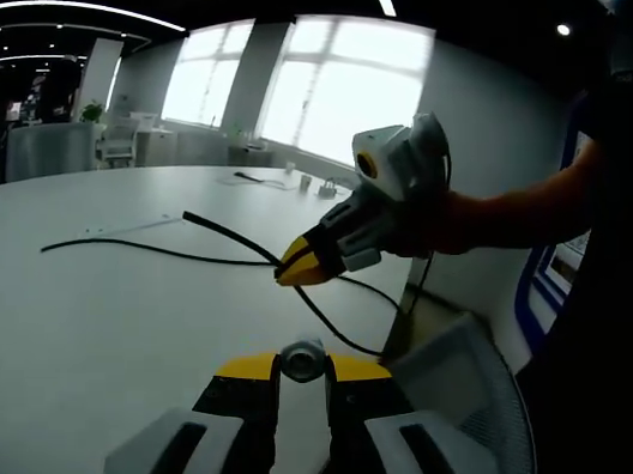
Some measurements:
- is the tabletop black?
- No, the tabletop is white.
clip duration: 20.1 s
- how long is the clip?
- The clip is 20.1 s long.
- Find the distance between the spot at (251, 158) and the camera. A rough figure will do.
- Approximately 2.7 metres
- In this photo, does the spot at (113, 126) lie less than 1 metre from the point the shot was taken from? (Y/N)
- N
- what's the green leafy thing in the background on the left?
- A potted plant.
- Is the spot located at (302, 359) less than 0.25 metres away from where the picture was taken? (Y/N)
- Y
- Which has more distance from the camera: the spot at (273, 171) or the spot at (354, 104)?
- The spot at (354, 104)
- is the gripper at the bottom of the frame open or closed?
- It's nearly closed, with its yellow-tipped jaws around a small round grey part.
